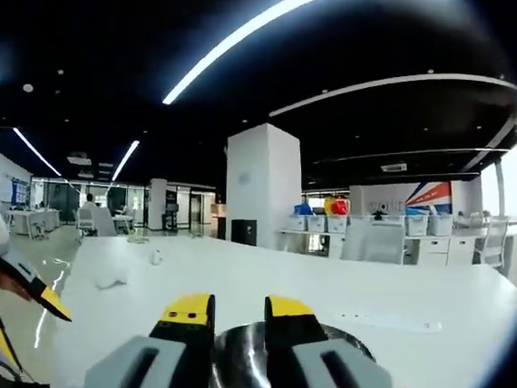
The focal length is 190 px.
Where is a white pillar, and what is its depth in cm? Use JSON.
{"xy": [263, 155], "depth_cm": 309.5}
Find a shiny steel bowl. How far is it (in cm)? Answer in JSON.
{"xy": [233, 345], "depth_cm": 20.5}
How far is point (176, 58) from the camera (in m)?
1.710
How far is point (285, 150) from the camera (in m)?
3.338
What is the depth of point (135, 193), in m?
6.546
